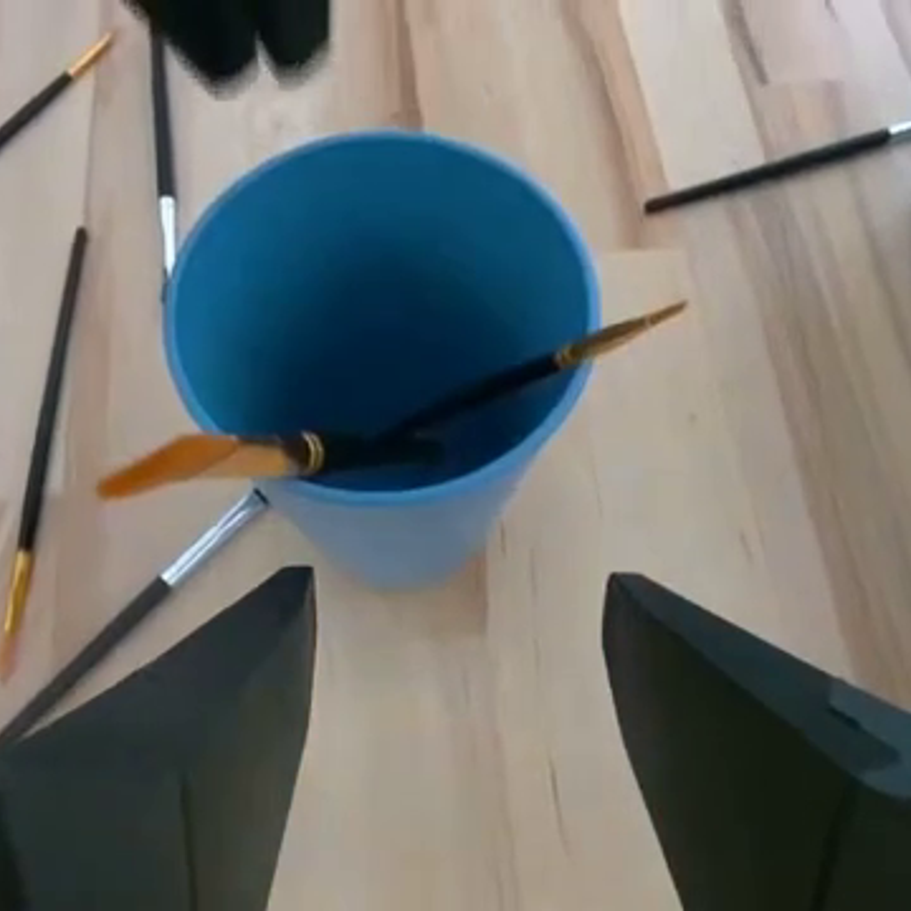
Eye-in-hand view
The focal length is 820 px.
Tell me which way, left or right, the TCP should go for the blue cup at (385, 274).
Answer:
From what I can see, left.
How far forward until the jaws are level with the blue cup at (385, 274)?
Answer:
Around 114mm forward.
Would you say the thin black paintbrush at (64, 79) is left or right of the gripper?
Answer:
left
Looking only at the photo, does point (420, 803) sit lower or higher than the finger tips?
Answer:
In the photo, point (420, 803) appears lower than the finger tips.
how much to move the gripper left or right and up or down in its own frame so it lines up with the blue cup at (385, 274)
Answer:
Go 13mm left and 27mm up.
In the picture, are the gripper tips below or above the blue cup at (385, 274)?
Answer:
In the picture, the gripper tips are below the blue cup at (385, 274).
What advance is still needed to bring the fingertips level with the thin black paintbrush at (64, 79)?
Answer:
I'd say 287mm.
